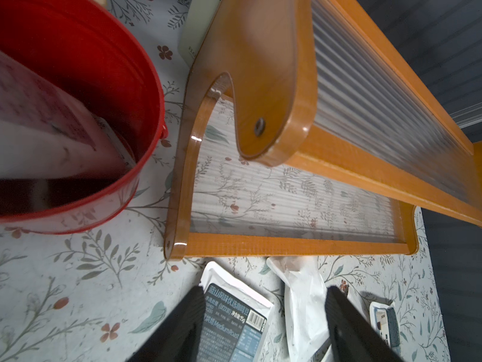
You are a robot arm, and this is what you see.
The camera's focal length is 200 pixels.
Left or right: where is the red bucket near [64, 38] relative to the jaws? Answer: My answer: left.
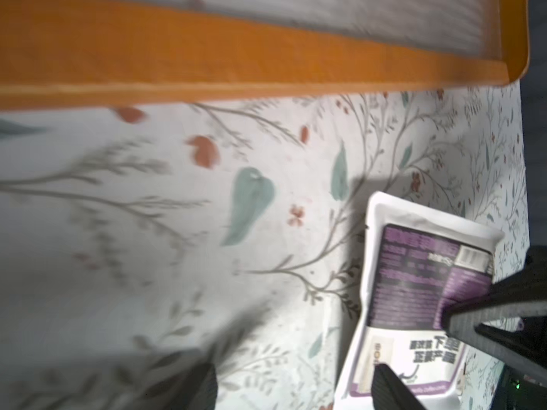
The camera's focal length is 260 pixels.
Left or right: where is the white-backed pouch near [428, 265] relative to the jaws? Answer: My answer: right.
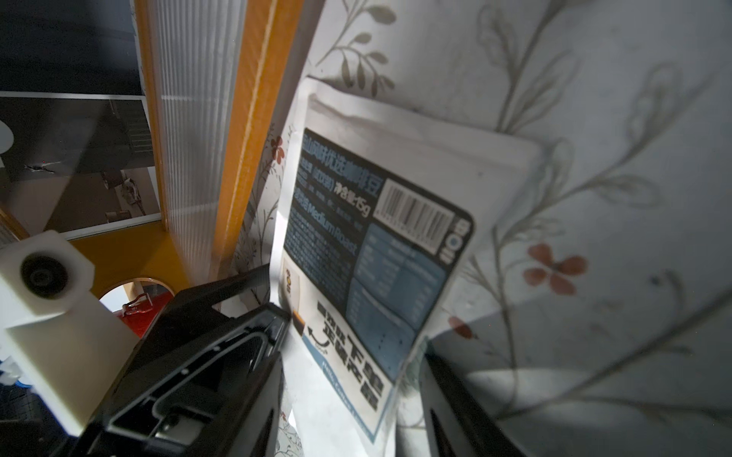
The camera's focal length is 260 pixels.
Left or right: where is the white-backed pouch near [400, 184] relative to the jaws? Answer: My answer: right.
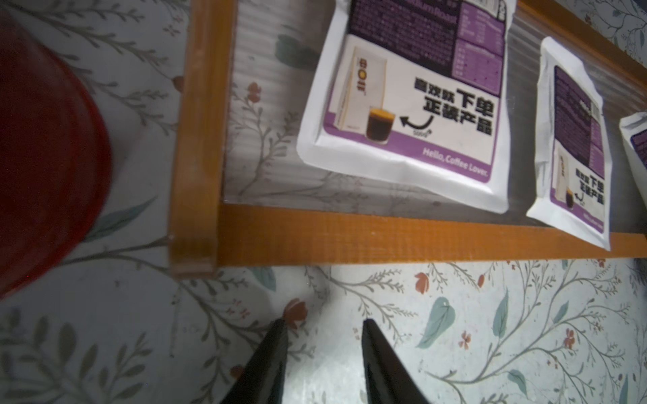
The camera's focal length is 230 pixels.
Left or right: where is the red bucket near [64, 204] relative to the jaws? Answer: My answer: left.
